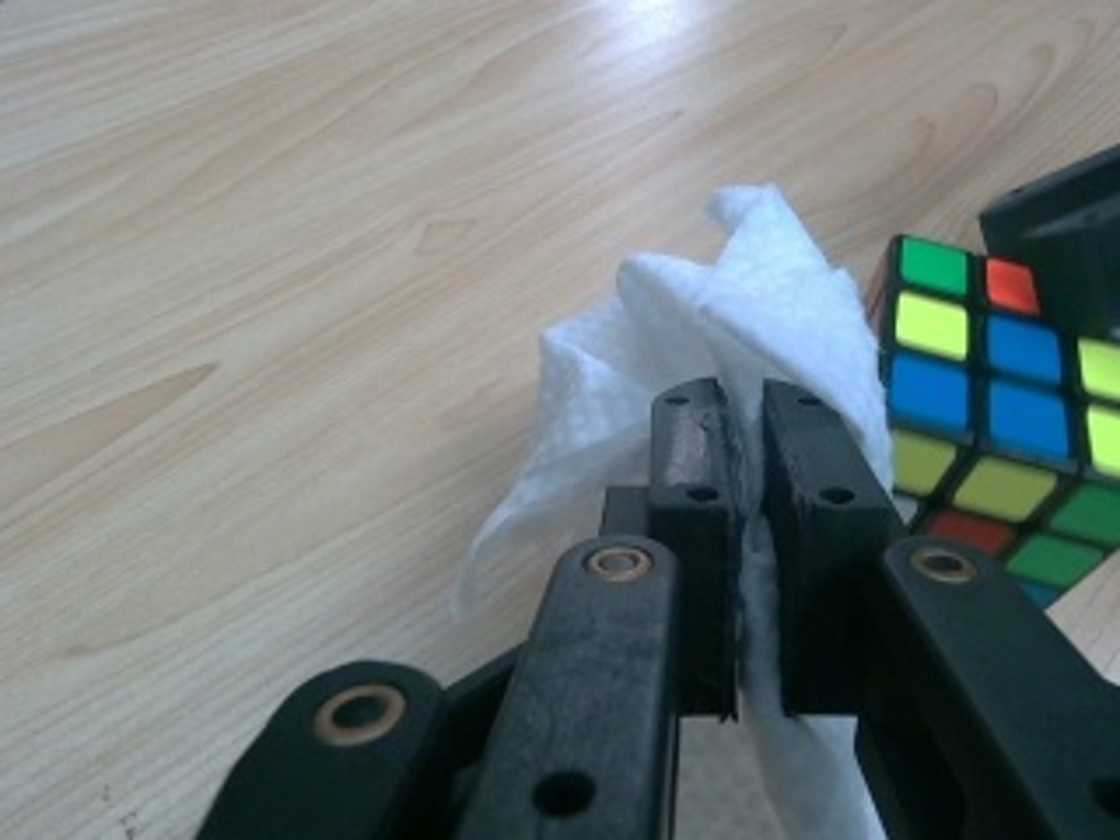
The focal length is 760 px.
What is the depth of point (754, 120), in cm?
27.7
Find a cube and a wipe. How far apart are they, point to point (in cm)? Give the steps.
Cube: pixel (1016, 421), depth ~ 13.7 cm
Wipe: pixel (694, 316), depth ~ 11.1 cm
Difference across the image ~ 6.1 cm
Depth difference = 13.7 - 11.1 = 2.6 cm
Total distance = sqrt(difference across the image**2 + depth difference**2) = sqrt(6.1**2 + 2.6**2) = 6.6 cm
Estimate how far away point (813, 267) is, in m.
0.12
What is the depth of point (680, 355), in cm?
12.1
